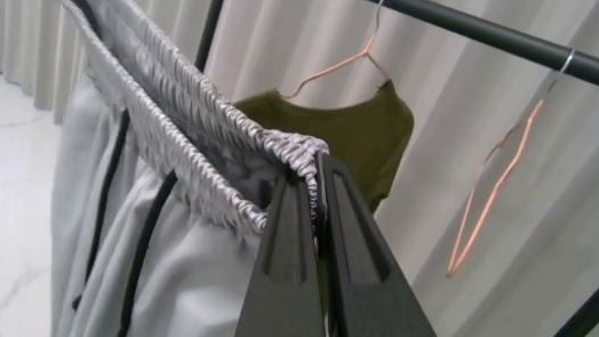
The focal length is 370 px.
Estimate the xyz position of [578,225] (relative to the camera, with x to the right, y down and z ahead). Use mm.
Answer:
(707, 146, 964)

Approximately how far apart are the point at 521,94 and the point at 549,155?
6.83 inches

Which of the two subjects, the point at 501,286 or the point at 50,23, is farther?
the point at 50,23

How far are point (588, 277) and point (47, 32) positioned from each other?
8.313 feet

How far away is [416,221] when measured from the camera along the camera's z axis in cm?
117.4

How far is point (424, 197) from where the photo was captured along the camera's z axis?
1.15 m

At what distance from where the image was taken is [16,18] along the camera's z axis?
2059 mm

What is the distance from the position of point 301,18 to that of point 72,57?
4.320 feet

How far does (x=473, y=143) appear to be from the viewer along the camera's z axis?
3.502ft

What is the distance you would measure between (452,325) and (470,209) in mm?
353

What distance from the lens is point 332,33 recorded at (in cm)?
121.6

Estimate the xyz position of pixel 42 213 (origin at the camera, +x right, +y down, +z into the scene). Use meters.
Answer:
(-1.042, 0.181, 1.438)

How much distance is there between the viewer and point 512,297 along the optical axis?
1050 mm

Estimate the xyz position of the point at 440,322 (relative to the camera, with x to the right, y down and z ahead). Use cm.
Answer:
(42.8, 47.0, 113.5)

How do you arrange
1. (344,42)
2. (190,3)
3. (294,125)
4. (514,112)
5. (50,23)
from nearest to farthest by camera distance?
1. (294,125)
2. (514,112)
3. (344,42)
4. (190,3)
5. (50,23)

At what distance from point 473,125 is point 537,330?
1.952ft

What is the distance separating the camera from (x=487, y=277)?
1055mm

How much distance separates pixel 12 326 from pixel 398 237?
1.19 m

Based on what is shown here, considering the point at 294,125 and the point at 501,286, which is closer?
the point at 294,125

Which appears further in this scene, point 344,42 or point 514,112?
point 344,42

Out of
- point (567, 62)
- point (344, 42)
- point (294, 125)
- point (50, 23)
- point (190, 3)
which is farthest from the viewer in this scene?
point (50, 23)

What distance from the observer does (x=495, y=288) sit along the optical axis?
104.1cm

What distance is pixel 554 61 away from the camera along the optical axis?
463 mm
